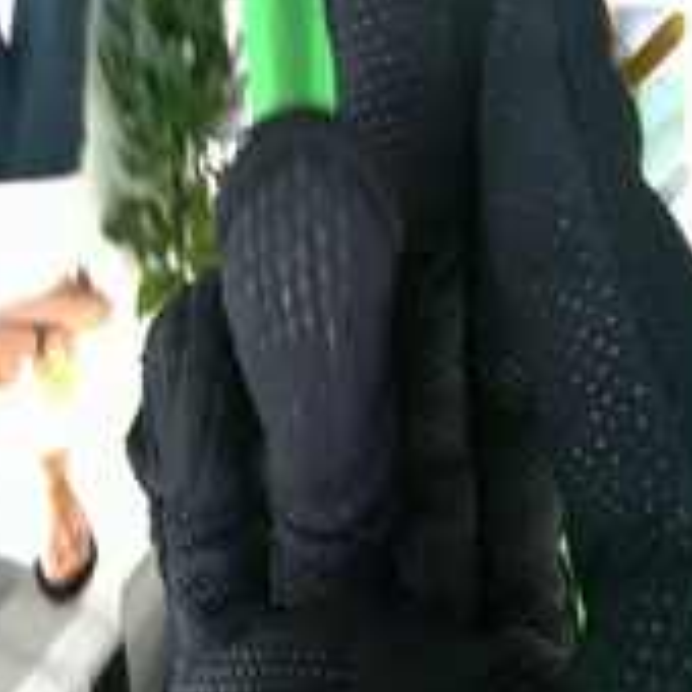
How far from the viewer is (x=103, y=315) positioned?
1.062 m

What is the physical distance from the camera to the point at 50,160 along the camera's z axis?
3.095ft

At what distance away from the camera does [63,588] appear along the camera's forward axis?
1092mm

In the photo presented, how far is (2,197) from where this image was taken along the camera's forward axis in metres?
0.910

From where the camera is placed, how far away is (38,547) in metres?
1.062
